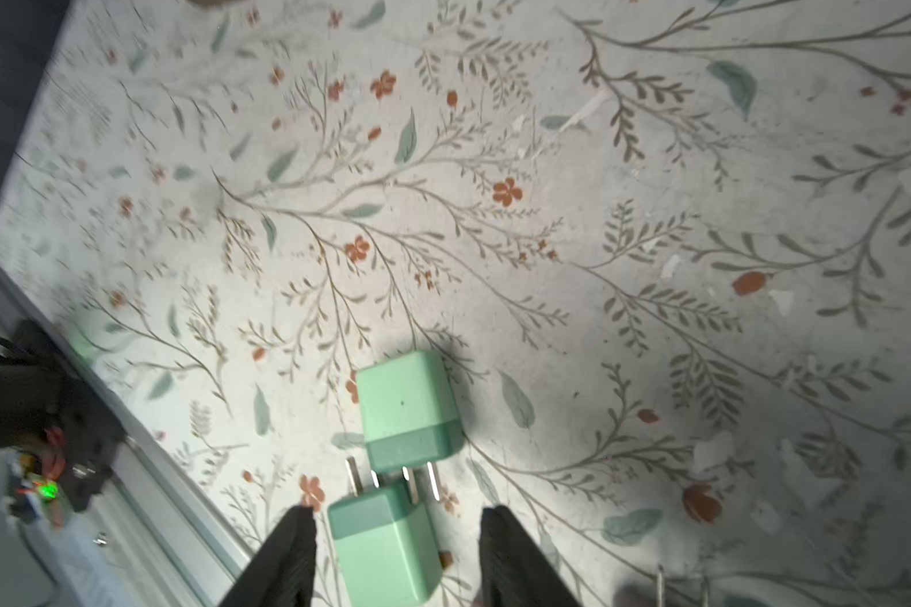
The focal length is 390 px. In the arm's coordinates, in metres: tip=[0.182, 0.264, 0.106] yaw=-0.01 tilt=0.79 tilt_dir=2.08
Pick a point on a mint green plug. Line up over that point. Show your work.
Mint green plug: at (386, 547)
Where the gripper would land: (499, 464)
Offset right in the picture ~ -0.045 m
Offset up in the picture ~ -0.032 m
Picture right, in the arm's axes = (cos(yaw), sin(yaw)) = (cos(-0.01), sin(-0.01)) = (1.000, -0.010)
Picture up, in the arm's axes = (-sin(yaw), cos(yaw)) = (0.010, 1.000)
Move = offset right * picture right + offset up * picture up = -0.045 * (1.000, -0.010) + (-0.032) * (0.010, 1.000) = (-0.045, -0.032) m
Goal = tip + move = (0.182, 0.264) + (-0.045, -0.032) = (0.137, 0.232) m
Distance to move = sqrt((-0.045)**2 + (-0.032)**2) = 0.055 m
Lined up before moving (within 0.02 m)? 0.055 >= 0.02, so no
